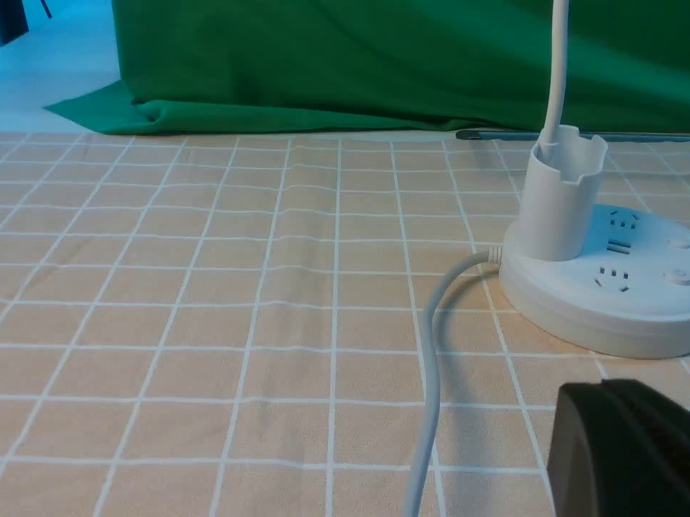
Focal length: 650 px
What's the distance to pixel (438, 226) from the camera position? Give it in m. 0.481 meters.
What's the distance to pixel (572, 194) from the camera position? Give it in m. 0.355 meters.
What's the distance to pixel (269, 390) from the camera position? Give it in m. 0.338 meters.
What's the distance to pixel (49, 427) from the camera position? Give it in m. 0.318 meters.
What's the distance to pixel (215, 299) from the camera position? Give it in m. 0.406 meters.
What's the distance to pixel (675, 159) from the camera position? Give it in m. 0.581 meters.
